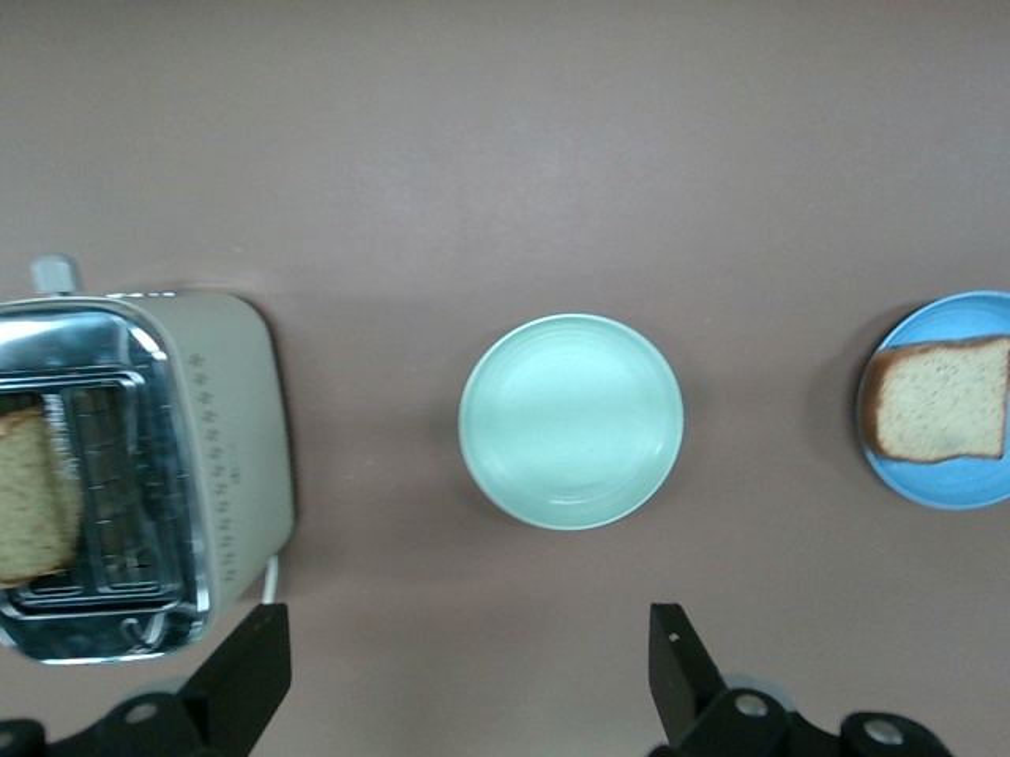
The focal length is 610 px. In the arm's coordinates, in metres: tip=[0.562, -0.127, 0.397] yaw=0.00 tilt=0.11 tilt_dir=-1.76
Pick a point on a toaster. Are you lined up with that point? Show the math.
Toaster: at (221, 458)
Where the gripper would land: (507, 367)
Gap right in the picture ≈ -0.203 m
Gap up in the picture ≈ -0.040 m
Picture right, in the arm's axes = (cos(yaw), sin(yaw)) = (cos(0.00), sin(0.00)) = (1.000, 0.000)
Picture up, in the arm's axes = (-sin(yaw), cos(yaw)) = (0.000, 1.000)
Move = gap right × picture right + gap up × picture up = -0.203 × (1.000, 0.000) + (-0.040) × (0.000, 1.000) = (-0.203, -0.040) m
New position = tip + move = (0.562, -0.127) + (-0.203, -0.040) = (0.359, -0.167) m
Distance to move = √((-0.203)² + (-0.040)²) = 0.207 m
Lined up (within 0.02 m)? 0.207 ≥ 0.02, so no
